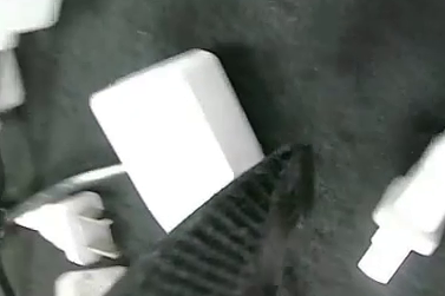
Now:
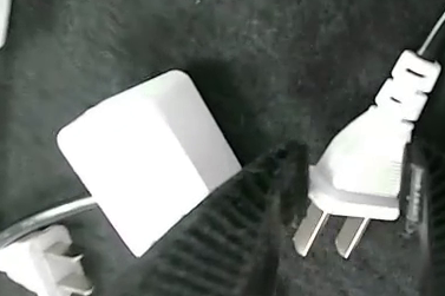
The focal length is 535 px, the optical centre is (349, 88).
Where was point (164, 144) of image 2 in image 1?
[185, 115]
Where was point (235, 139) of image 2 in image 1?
[252, 119]
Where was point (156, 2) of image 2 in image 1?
out of view
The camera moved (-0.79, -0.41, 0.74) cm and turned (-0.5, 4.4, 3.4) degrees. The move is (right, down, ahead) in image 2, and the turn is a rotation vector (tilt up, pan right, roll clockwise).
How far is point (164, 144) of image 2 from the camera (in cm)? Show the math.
Match in image 1: (185, 115)
Lens distortion: small
Without the rotation = (185, 115) rotated by (0.5, -4.4, -3.4) degrees = (141, 122)
Shift in x = 141 − 164 = -23 px
Pixels from centre = 141 − 349 = -208 px
Depth = (focal length × move right − pixels from centre × move ahead) / shift = (535 × (-0.79) − (-208) × 0.74) / (-23) = (-422.65 − (-153.92)) / (-23) = -268.73 / (-23) = 11.7 cm
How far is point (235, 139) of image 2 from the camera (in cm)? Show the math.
Match in image 1: (252, 119)
Lens distortion: small
Without the rotation = (252, 119) rotated by (0.5, -4.4, -3.4) degrees = (211, 122)
Shift in x = 211 − 235 = -24 px
Pixels from centre = 211 − 349 = -138 px
Depth = (focal length × move right − pixels from centre × move ahead) / shift = (535 × (-0.79) − (-138) × 0.74) / (-24) = (-422.65 − (-102.12)) / (-24) = -320.53 / (-24) = 13.4 cm
